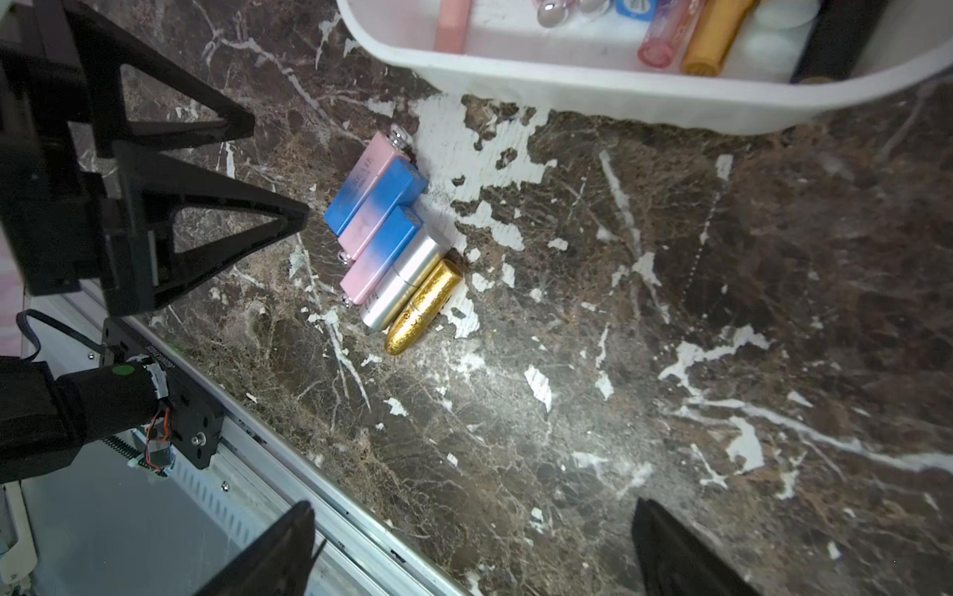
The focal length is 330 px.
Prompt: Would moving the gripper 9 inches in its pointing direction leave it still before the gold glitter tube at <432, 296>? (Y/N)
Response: N

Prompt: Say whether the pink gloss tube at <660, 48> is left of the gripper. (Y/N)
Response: N

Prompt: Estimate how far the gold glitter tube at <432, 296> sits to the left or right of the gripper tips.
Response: 1.1 inches left

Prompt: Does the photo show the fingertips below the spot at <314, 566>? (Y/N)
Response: N

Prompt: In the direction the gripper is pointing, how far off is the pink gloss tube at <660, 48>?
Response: 5.1 inches

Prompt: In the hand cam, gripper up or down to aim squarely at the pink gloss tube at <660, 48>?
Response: up

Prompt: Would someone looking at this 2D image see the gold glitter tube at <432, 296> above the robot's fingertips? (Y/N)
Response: Y

